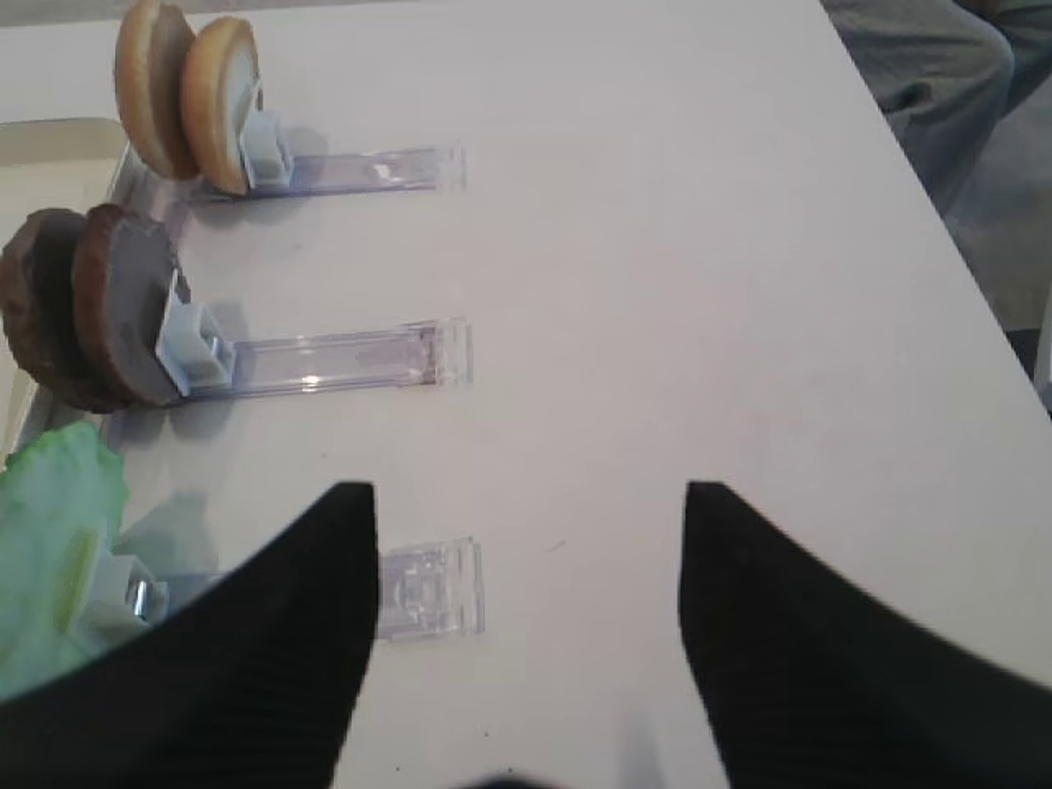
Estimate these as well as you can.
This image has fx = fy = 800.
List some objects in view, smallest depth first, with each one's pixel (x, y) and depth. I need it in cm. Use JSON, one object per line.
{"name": "green toy lettuce", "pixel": [64, 492], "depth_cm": 28.5}
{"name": "white plastic block", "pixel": [117, 599], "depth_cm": 29.5}
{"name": "toy burger bun", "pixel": [36, 296], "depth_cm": 32.9}
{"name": "clear plastic rail", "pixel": [431, 590], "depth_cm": 33.6}
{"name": "toy burger bun", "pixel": [124, 265], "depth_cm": 34.0}
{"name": "white plastic block", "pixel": [191, 347], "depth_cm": 37.5}
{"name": "toy burger bun", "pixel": [155, 38], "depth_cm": 40.6}
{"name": "clear plastic rail", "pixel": [429, 352], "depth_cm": 41.3}
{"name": "toy burger bun", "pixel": [221, 74], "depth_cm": 41.7}
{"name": "white plastic block", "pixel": [267, 160], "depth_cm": 47.4}
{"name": "clear plastic rail", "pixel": [434, 168], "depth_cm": 50.2}
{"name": "beige tray", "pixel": [73, 163], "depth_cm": 51.2}

